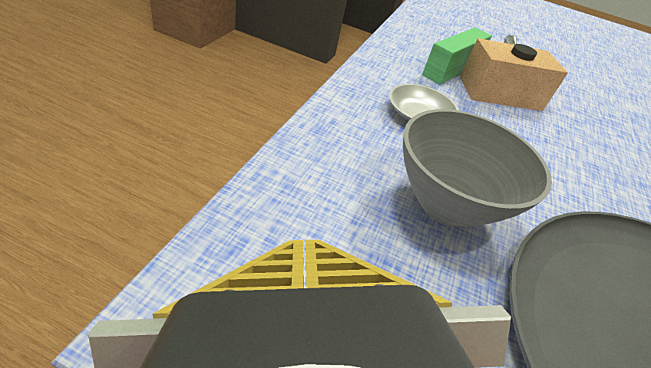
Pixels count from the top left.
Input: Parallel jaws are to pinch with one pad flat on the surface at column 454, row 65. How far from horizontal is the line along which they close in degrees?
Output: 0°
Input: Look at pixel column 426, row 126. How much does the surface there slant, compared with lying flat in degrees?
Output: 70°
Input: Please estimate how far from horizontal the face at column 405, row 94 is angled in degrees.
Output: 42°
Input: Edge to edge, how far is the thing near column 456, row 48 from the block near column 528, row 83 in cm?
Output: 0.4 centimeters
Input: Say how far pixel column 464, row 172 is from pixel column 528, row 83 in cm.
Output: 21.9 centimeters
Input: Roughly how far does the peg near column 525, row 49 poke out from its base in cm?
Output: 0.8 centimeters
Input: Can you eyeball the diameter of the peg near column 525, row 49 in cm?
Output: 3.0 centimeters
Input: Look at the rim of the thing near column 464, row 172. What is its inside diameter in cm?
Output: 11.4 centimeters
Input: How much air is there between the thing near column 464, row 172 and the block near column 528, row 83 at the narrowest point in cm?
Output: 16.2 centimeters
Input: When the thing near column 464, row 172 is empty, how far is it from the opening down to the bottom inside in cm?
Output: 6.4 centimeters
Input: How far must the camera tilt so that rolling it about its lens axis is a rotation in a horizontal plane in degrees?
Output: 47°
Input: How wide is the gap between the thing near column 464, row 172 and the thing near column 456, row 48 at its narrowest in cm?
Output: 17.7 centimeters
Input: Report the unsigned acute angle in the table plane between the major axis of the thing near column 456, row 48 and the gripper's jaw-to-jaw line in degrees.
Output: 43°
